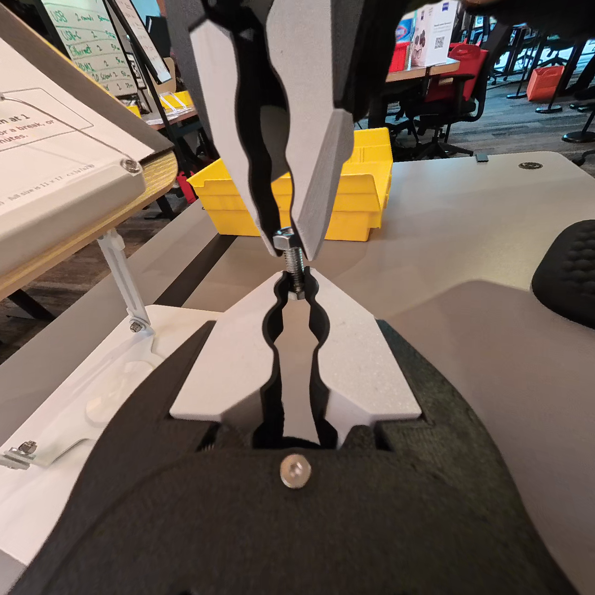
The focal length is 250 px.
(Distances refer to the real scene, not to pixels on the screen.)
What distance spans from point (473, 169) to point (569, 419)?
0.491m

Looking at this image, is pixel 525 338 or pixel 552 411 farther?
pixel 525 338

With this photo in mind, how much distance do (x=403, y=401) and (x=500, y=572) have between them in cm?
3.2

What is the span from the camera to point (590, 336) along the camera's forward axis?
0.723ft

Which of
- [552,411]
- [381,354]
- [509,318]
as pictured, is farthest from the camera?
[509,318]

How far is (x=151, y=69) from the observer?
1004 mm

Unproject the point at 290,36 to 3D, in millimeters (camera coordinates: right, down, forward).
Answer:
(-3, -90, 86)

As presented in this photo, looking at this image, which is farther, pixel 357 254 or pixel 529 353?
pixel 357 254

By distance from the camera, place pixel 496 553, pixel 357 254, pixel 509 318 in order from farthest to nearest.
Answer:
pixel 357 254, pixel 509 318, pixel 496 553

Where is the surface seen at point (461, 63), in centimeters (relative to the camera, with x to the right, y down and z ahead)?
(108.4, -154.4, 164.6)

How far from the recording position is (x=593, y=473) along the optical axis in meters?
0.157

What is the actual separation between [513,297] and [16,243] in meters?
0.392

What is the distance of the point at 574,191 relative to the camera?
1.266 ft

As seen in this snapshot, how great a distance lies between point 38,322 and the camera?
4.929 ft

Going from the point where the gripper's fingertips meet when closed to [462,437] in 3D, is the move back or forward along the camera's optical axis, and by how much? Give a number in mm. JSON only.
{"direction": "back", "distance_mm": 93}

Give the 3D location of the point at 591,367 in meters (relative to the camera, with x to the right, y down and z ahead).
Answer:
(0.238, 0.057, 0.202)

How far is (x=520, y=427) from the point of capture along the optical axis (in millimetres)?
180

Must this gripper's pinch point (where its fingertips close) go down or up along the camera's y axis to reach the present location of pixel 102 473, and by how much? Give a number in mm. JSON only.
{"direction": "down", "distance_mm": 52}

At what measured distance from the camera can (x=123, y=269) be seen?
223 millimetres

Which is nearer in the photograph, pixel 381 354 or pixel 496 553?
pixel 496 553

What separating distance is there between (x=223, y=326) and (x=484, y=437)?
3.20 inches

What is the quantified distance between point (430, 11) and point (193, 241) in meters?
1.636

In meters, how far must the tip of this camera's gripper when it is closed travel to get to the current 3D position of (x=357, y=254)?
0.226

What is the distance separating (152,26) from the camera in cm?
168.1

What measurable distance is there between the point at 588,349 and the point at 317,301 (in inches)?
10.48

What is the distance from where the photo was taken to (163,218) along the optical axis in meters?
2.370

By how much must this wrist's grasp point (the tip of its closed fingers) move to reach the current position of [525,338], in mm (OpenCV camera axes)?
(209, 53, 76)
